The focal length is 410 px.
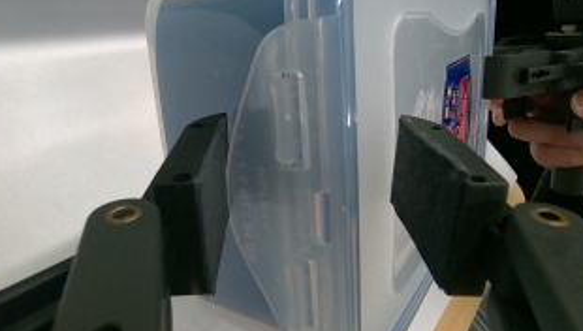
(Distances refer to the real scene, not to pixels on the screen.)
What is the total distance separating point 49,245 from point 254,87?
0.116m

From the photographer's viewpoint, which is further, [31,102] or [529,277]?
[31,102]

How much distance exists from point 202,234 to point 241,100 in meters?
0.046

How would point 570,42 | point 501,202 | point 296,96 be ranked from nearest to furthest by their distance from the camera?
point 501,202
point 296,96
point 570,42

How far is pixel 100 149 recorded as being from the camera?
0.656 ft

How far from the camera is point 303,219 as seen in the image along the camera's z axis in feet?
0.355

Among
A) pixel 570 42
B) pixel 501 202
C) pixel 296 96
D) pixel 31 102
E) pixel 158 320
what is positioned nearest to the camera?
pixel 158 320

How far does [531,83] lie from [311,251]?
17.8 centimetres

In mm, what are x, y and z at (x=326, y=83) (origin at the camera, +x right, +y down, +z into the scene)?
(8, -19, 96)

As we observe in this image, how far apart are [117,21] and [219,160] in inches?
8.04

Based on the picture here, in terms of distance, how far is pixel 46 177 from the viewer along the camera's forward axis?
0.177m

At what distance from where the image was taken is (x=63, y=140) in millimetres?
192

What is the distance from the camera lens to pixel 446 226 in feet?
0.276

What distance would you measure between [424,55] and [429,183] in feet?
0.322

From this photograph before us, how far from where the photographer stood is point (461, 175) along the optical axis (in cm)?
7.9

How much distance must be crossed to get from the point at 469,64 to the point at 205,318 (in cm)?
19.1

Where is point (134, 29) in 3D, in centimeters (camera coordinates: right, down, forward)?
(-10.2, -8.9, 26.1)

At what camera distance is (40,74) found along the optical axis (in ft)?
0.672

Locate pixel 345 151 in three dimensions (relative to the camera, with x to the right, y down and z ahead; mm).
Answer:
(13, -3, 98)

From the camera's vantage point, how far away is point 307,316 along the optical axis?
0.399 ft

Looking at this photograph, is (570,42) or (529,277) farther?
(570,42)

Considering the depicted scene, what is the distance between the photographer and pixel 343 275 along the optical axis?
0.107 meters

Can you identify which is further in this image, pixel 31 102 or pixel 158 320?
pixel 31 102
